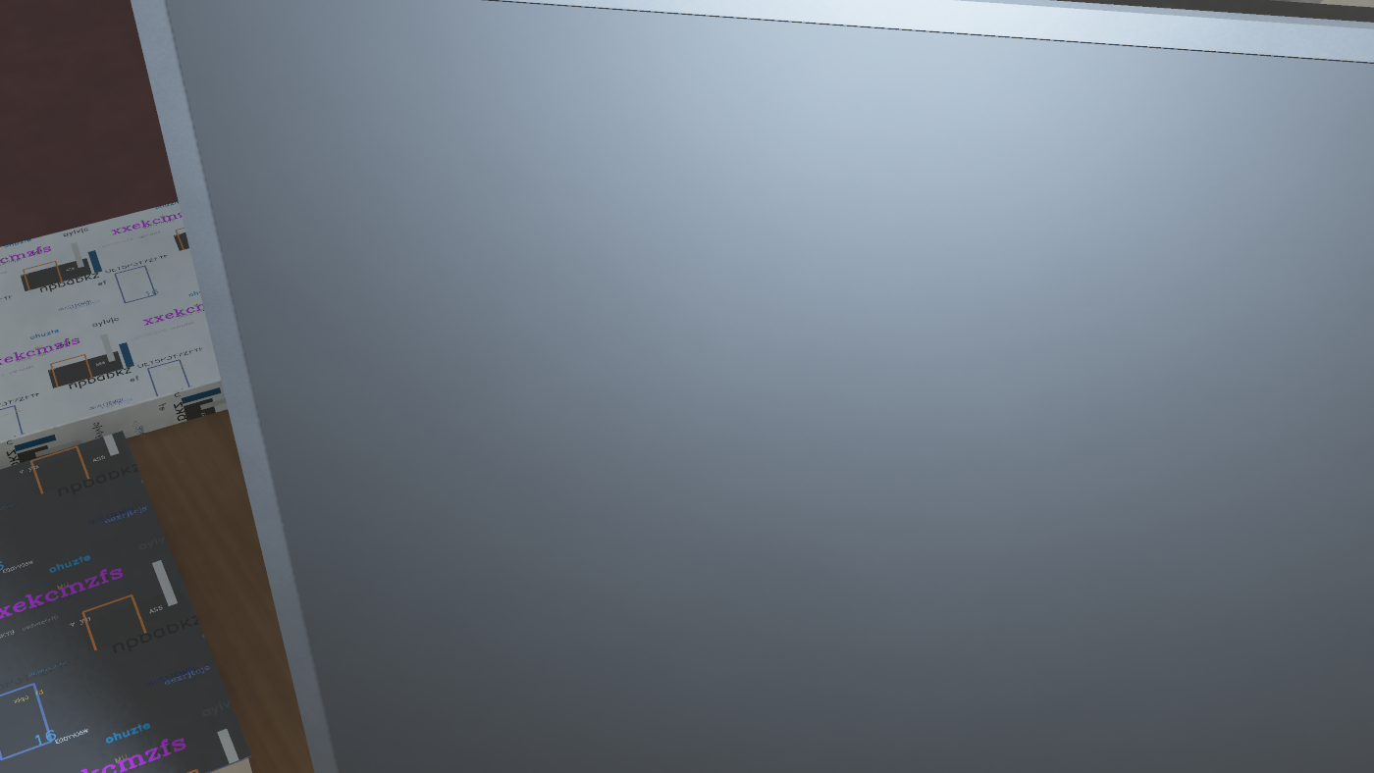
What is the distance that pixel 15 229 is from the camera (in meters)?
2.122

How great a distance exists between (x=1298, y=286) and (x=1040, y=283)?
0.059m

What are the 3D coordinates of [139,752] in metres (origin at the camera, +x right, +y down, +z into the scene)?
(-0.234, 0.157, 0.832)

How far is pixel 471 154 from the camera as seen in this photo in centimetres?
46.1

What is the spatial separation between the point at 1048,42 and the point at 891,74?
35 mm

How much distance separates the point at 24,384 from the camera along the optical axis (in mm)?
1018

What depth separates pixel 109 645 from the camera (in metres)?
0.875

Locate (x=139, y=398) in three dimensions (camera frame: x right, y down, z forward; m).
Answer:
(-0.284, 0.006, 1.009)

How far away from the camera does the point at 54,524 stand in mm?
930

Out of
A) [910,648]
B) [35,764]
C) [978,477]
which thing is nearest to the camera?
[978,477]

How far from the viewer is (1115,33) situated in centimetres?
41.4

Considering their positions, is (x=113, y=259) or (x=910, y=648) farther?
(x=113, y=259)

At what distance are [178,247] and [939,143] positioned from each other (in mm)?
746

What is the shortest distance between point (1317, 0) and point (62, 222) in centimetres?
182.7

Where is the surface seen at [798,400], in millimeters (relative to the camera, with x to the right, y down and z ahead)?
(29, 4, 499)

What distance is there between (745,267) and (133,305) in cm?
67.1

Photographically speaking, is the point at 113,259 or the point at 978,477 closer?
the point at 978,477

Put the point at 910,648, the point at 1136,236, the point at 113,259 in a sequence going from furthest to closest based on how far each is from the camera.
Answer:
the point at 113,259 > the point at 910,648 > the point at 1136,236

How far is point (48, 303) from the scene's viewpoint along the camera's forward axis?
106.5cm

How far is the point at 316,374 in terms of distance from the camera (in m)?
0.519

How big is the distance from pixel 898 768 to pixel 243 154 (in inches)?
10.86

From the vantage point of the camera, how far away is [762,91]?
0.437 m
